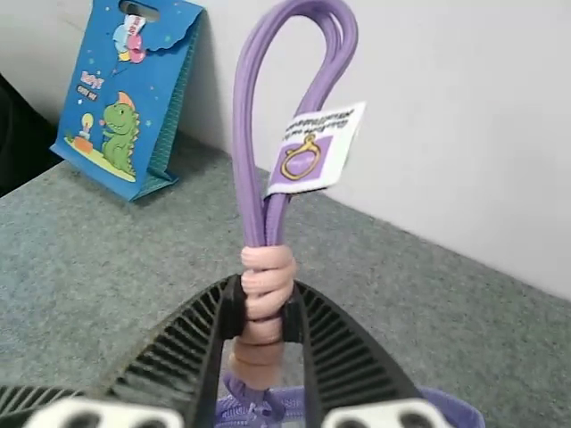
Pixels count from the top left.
[request] Is the blue gift bag at (126,99) at a shallower depth than point (21,146)?
[reply] Yes.
[request] Does point (308,319) lie farther from the camera than point (444,289)?
[reply] No.
[request] How far back from the lens is point (101,203)? I need it in millimetres.
[reply] Roughly 566 millimeters.
[request] closer one? point (354,78) / point (268,363)
[reply] Point (268,363).
